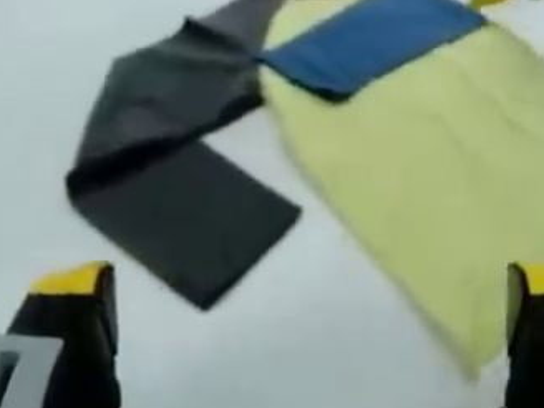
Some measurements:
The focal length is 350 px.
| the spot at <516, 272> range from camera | 9.7 centimeters |
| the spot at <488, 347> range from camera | 16.0 centimeters |
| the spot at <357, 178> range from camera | 22.3 centimeters |
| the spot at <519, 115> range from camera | 25.9 centimeters |
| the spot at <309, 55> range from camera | 29.3 centimeters |
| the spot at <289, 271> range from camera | 19.2 centimeters |
